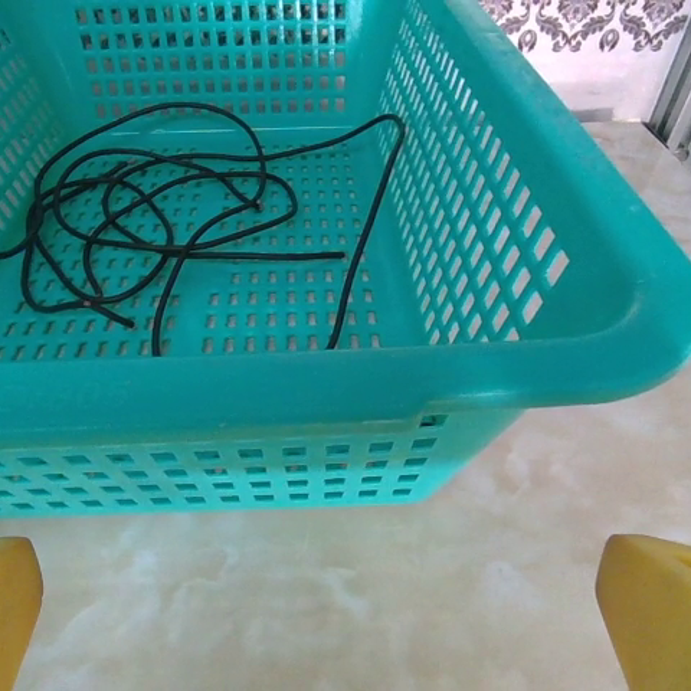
**Looking at this photo, what's the depth of the teal basket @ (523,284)?**
165 millimetres.

**If I want the fingers aimed exactly at the teal basket, how do I shift them without going forward?**
60 millimetres to the right, 18 millimetres up.

